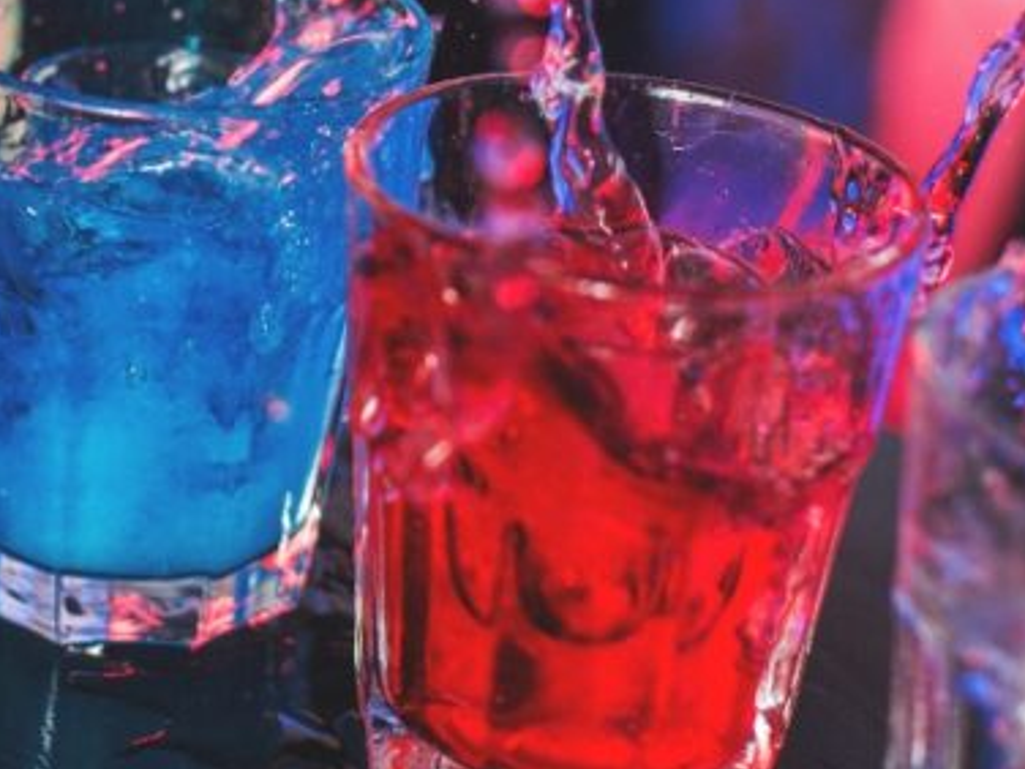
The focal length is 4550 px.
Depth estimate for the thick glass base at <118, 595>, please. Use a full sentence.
From where the picture was taken, the thick glass base at <118, 595> is about 17.4 inches away.

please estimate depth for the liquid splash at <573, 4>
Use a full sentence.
The depth at the liquid splash at <573, 4> is 16.8 inches.

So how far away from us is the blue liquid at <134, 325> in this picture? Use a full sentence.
The depth at the blue liquid at <134, 325> is 17.0 inches.

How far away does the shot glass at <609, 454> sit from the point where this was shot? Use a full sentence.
The shot glass at <609, 454> lies at roughly 15.5 inches from the camera.

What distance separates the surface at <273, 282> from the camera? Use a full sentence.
In camera coordinates, the surface at <273, 282> has a depth of 17.0 inches.

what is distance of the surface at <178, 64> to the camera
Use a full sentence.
The depth of the surface at <178, 64> is 18.1 inches.

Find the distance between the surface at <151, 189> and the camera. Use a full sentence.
The distance from the camera to the surface at <151, 189> is 16.8 inches.

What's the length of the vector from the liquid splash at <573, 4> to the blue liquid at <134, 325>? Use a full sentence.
The actual distance between the liquid splash at <573, 4> and the blue liquid at <134, 325> is close to 2.0 inches.

